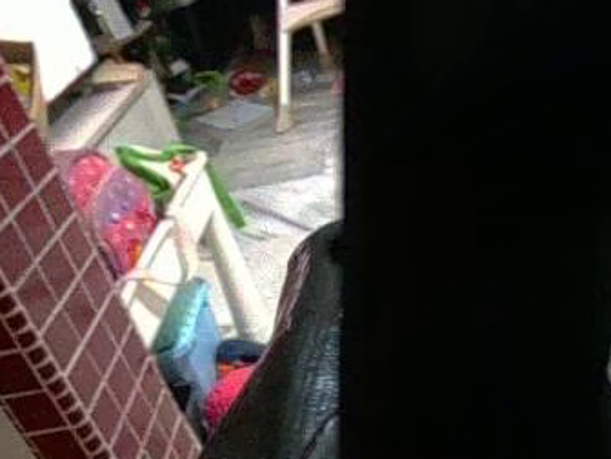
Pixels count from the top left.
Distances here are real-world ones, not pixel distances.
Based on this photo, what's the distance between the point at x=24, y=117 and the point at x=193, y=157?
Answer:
approx. 23.1 inches
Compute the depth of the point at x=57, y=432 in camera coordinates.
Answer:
approx. 29.5 inches
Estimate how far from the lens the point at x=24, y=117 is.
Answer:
approx. 30.0 inches
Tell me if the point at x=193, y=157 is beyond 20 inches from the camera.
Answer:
yes
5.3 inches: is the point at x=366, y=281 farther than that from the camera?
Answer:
no
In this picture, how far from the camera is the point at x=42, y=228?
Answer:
approx. 29.6 inches
